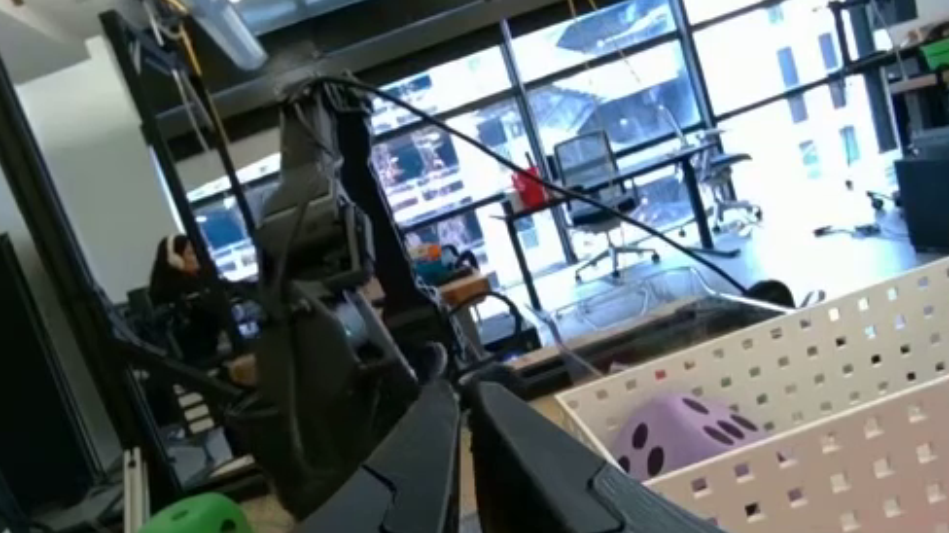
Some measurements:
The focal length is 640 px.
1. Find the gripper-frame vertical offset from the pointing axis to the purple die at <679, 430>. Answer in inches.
down by 5.0 in
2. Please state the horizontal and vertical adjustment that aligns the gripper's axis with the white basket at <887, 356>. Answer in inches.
right by 11.8 in; down by 4.6 in
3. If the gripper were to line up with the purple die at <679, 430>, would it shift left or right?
right
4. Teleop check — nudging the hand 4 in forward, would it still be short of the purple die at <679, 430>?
yes
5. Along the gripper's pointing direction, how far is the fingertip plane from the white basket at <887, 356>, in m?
0.283 m
